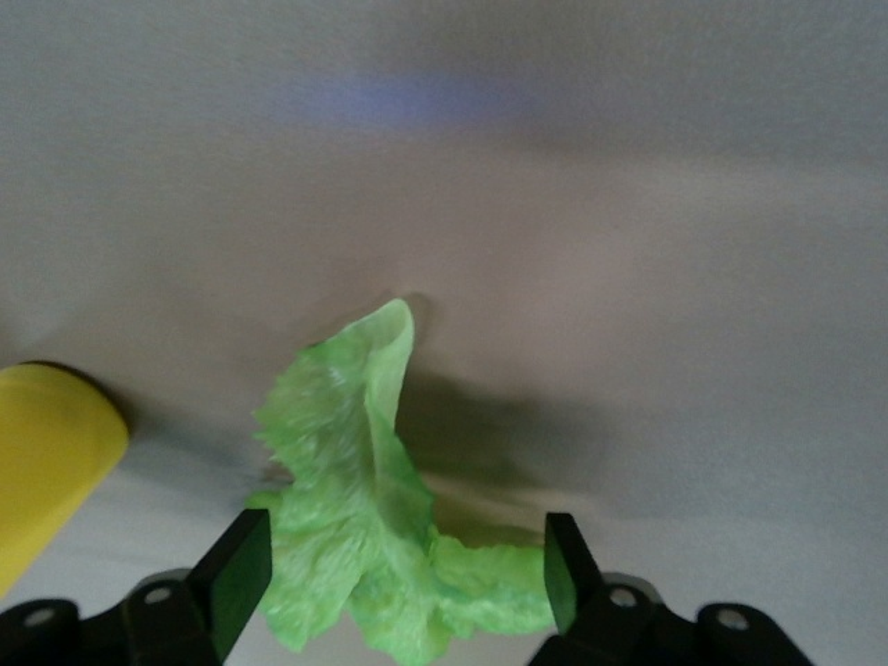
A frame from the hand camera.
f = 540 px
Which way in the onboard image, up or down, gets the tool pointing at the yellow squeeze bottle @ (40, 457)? Up
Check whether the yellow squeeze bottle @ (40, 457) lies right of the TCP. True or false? False
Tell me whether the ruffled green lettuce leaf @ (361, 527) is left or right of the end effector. Left
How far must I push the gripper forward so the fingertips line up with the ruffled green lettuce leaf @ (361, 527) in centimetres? Roughly 1.1 centimetres
